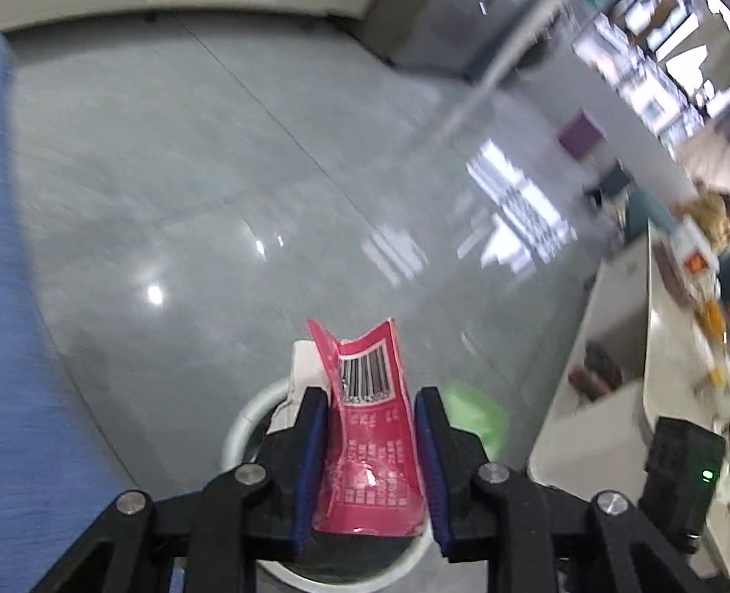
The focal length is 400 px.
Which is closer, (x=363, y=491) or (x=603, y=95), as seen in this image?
(x=363, y=491)

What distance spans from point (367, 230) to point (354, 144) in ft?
1.28

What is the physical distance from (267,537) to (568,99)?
167.22 inches

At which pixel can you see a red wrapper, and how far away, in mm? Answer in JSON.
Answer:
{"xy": [372, 441], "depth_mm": 102}

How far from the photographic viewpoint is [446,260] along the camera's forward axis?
1.17m

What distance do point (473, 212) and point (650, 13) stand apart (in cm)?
341.0

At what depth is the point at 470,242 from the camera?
4.256 feet

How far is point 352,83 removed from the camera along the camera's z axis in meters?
1.54

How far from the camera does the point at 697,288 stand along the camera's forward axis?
0.92 metres

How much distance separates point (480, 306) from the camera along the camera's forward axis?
1.14 metres

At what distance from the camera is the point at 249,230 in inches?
33.78

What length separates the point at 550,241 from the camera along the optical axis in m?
1.68

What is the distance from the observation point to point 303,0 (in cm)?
142.3

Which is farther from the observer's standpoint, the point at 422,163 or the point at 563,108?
the point at 563,108

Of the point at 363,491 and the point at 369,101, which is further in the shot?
the point at 369,101

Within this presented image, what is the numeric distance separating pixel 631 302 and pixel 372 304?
0.77 meters

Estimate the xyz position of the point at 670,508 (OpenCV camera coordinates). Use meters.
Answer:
(0.153, 0.107, 0.136)

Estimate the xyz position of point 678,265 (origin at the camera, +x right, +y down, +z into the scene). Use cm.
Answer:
(91.9, -8.9, 91.0)
